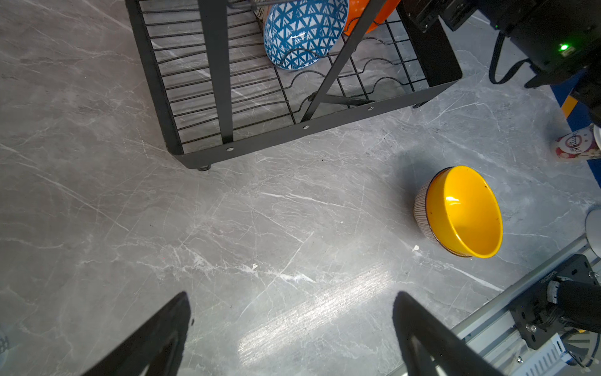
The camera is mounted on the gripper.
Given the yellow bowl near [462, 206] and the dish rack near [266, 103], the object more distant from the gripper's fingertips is the yellow bowl.
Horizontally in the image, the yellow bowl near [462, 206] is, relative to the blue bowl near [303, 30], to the right.
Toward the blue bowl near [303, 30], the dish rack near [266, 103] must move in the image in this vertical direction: up.
